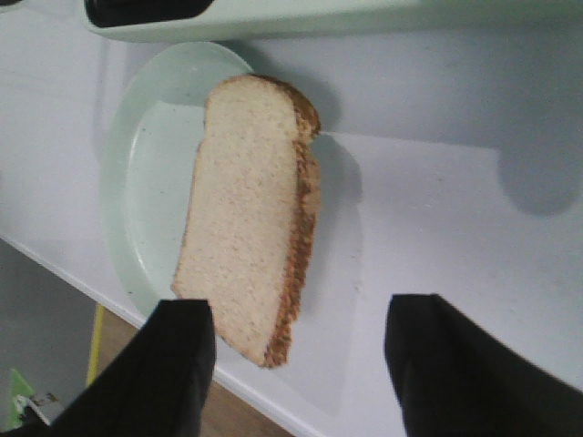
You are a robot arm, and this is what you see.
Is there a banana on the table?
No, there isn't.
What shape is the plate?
The plate is round.
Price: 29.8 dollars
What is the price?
29.8 dollars
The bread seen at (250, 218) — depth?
231 mm
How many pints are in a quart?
There are two pints in a quart.
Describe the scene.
A slice of bread rests partly on a pale green plate on a light-coloured table. Two dark gripper fingers reach in from the bottom edge, and part of a pale green object with something black is visible at the top.
